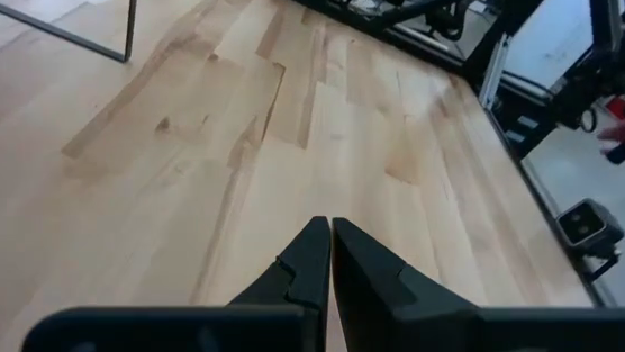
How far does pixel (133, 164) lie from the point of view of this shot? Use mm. 229 millimetres
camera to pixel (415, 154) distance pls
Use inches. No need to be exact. 15 inches
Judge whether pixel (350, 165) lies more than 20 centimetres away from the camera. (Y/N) Y
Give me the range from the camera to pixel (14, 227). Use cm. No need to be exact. 18 centimetres
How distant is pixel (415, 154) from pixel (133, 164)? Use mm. 266 millimetres
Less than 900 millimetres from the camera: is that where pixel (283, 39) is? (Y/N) Y
